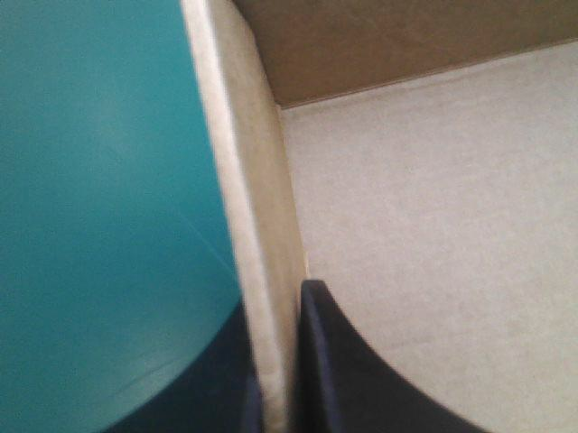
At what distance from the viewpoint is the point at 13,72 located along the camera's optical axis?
35.2 centimetres

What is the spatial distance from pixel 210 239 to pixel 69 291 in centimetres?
10.7

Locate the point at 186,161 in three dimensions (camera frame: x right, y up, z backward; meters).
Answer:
(-0.070, 0.024, -0.314)

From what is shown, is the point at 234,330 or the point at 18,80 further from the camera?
the point at 18,80

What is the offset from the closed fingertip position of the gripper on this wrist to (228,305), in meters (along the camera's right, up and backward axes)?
(-0.039, -0.041, -0.170)

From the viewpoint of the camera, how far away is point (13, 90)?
1.145ft

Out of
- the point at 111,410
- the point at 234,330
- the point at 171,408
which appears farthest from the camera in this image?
the point at 111,410

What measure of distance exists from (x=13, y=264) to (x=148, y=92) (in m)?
0.16

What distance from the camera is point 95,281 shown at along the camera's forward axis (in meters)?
0.31

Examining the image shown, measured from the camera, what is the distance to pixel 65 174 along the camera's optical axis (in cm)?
32.9

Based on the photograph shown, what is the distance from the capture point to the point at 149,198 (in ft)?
1.03

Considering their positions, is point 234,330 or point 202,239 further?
point 202,239

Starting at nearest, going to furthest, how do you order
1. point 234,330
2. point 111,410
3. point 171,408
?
point 171,408 < point 234,330 < point 111,410

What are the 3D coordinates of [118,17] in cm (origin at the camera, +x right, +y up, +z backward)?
(-12.7, 13.5, -34.3)

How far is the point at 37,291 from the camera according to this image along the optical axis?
31.6 cm

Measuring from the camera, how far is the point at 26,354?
0.31 meters

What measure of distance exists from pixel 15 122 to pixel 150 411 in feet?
1.14

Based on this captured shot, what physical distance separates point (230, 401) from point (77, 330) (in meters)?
0.28

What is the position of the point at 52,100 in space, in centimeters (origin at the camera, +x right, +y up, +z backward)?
(-17.6, 7.1, -34.1)

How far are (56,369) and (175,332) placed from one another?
87 millimetres

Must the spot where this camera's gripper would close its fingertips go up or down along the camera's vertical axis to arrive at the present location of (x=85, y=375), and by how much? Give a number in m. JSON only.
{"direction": "down", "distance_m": 0.089}

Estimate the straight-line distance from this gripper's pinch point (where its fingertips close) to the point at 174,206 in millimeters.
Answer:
206

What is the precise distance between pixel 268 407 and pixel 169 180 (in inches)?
9.95

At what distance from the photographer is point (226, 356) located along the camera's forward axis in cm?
8.0

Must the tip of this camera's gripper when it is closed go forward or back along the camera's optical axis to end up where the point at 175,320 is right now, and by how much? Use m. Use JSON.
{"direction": "forward", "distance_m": 0.175}

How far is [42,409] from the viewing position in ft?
0.99

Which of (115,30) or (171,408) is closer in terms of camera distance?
(171,408)
